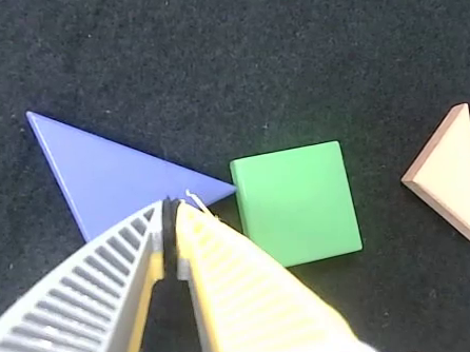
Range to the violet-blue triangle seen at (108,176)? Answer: 14.0 centimetres
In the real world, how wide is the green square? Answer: 3.6 centimetres
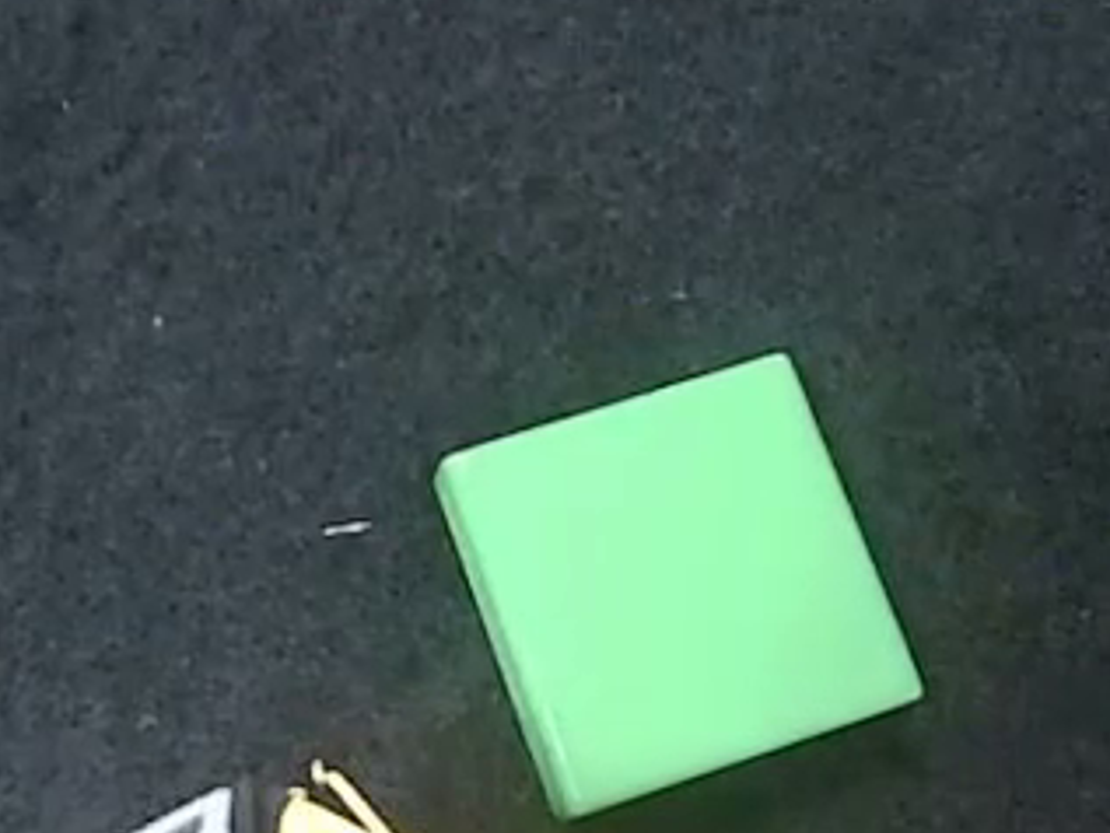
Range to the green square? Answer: 14.5 centimetres
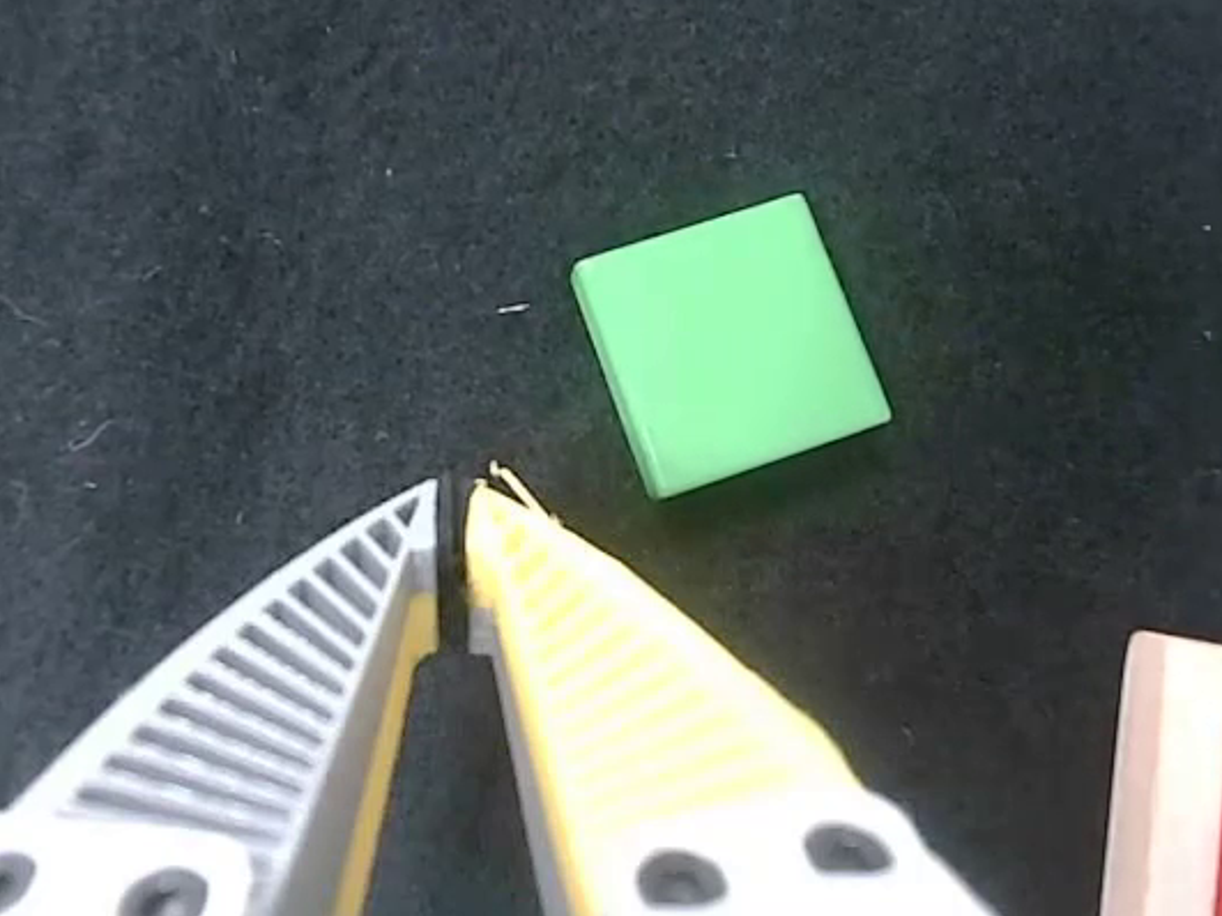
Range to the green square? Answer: 14.5 centimetres
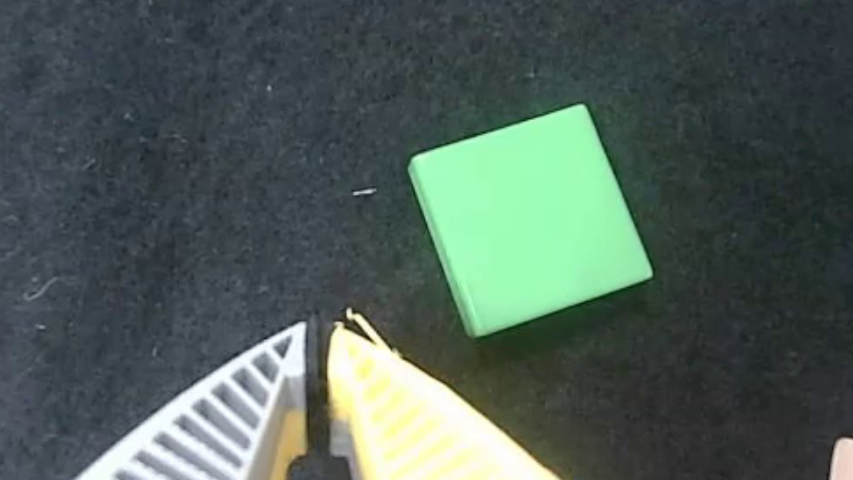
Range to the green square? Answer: 14.5 centimetres
